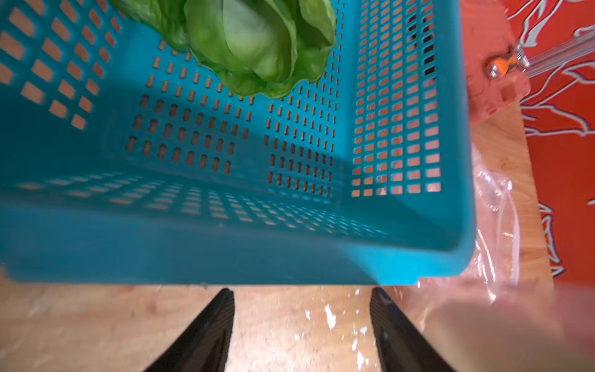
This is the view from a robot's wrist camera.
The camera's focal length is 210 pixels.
So in this frame, is the cabbage off to the left or the right of the gripper? Left.
In image coordinates, must the teal basket at (151, 130) move up or down to reach the cabbage? Up.
If the teal basket at (151, 130) stays put, does the gripper need to shift left to align with it? Reply YES or NO. YES.
